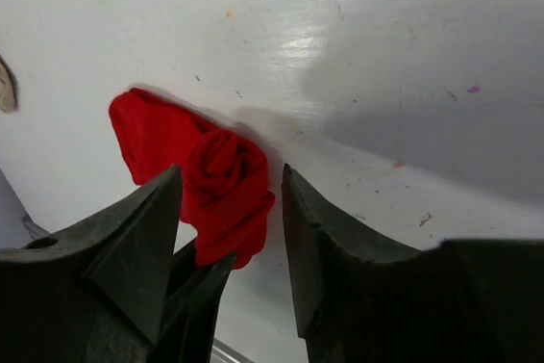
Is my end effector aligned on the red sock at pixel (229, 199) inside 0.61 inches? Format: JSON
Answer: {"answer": false}
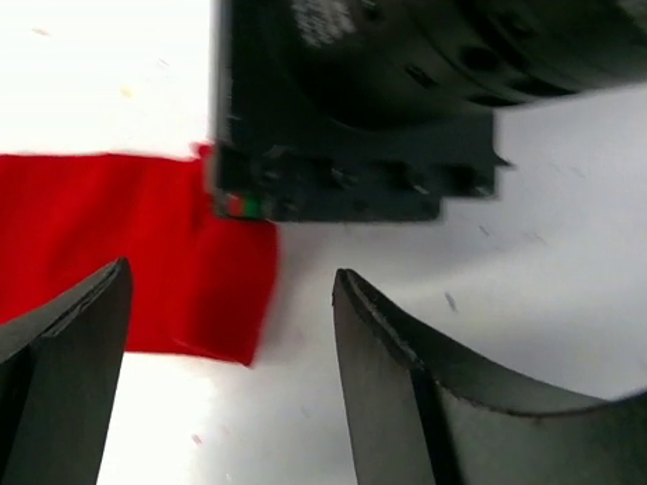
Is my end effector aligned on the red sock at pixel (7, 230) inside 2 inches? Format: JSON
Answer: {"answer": false}
